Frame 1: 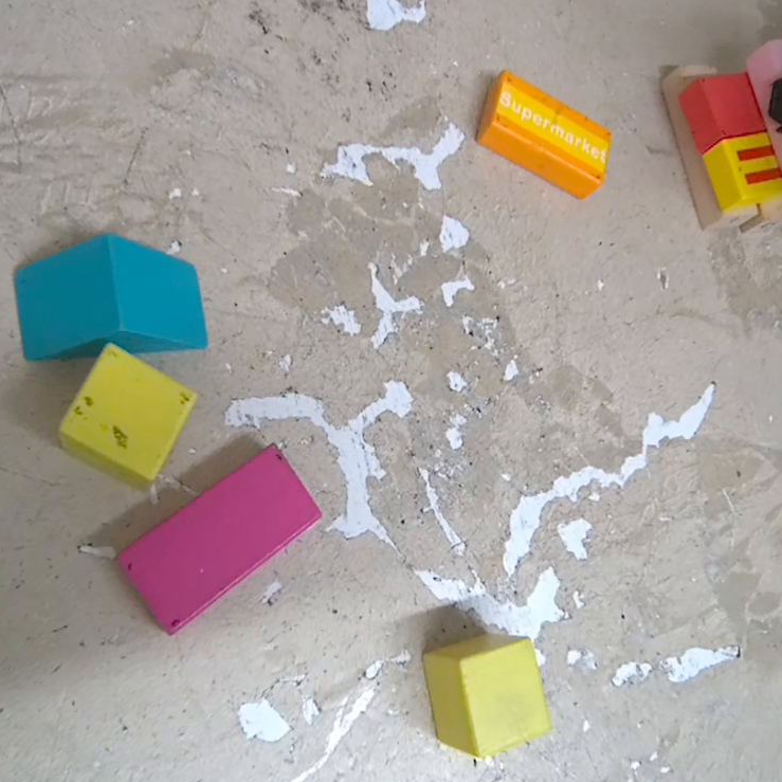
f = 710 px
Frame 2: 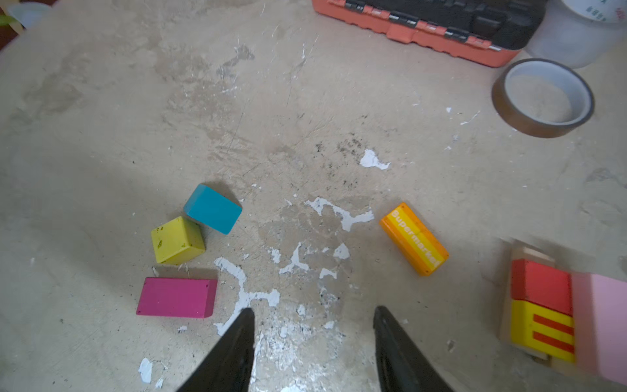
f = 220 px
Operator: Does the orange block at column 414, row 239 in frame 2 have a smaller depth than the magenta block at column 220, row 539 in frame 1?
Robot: Yes
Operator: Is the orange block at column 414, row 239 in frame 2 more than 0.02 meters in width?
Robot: Yes
